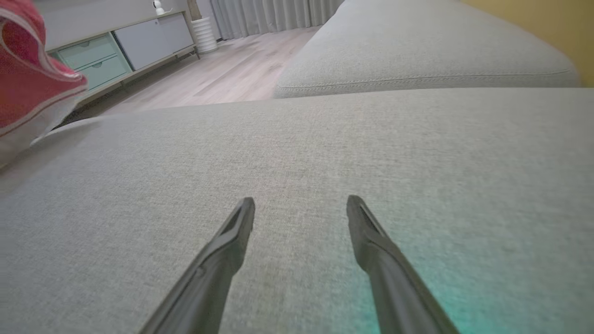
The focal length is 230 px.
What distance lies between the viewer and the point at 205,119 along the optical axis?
273 mm

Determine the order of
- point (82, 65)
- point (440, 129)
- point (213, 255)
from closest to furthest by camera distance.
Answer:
point (213, 255)
point (440, 129)
point (82, 65)

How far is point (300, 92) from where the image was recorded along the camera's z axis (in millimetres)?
452

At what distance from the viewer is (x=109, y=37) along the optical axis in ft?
5.650

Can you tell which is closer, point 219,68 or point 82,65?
point 82,65

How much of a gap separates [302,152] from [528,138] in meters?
0.157

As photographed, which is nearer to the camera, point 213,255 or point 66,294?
point 213,255

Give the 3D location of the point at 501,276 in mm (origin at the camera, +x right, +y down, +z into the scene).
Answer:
(84, 37, 91)

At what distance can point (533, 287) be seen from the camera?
0.282 ft

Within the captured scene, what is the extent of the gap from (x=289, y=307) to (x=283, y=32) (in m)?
3.730

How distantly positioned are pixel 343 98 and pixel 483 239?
0.209m

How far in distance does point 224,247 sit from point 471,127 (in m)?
0.193

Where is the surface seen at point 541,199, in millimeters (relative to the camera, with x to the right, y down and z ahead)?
(126, 7, 113)

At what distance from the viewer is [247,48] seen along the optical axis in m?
2.655

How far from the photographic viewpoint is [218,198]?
0.152 m

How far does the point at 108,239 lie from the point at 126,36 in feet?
8.093

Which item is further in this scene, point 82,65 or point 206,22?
point 206,22

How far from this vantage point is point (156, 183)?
0.180 meters

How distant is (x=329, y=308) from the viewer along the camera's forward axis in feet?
0.308

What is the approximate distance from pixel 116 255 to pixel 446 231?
182 mm

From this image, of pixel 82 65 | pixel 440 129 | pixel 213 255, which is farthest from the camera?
pixel 82 65

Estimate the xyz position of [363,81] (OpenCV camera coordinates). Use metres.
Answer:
(0.120, -0.189, 0.413)

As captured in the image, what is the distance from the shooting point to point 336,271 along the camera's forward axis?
10.4 centimetres
